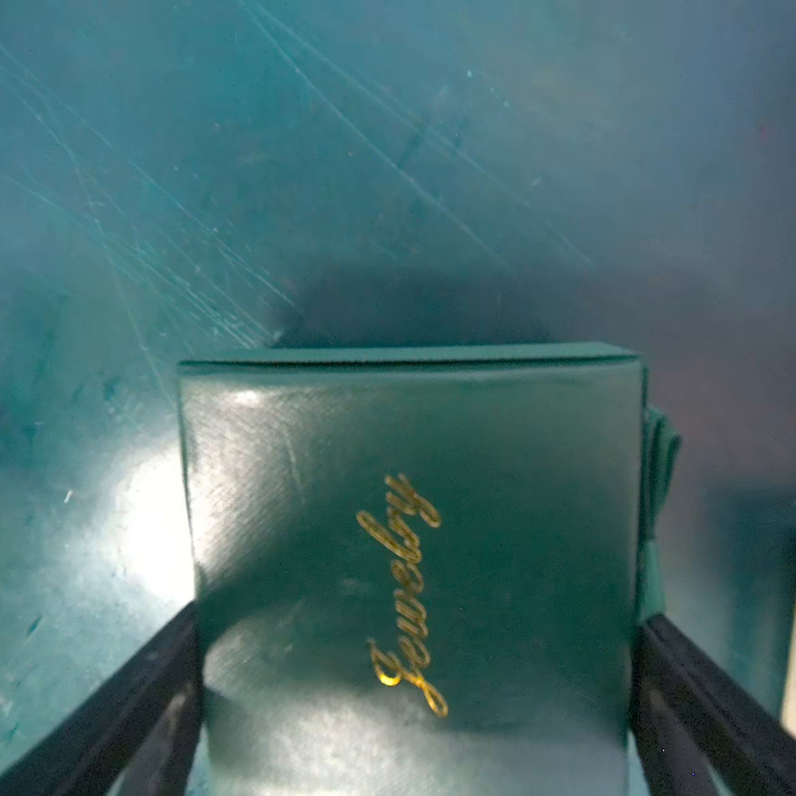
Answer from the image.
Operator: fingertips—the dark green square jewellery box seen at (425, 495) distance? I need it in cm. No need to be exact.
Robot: Around 4 centimetres.
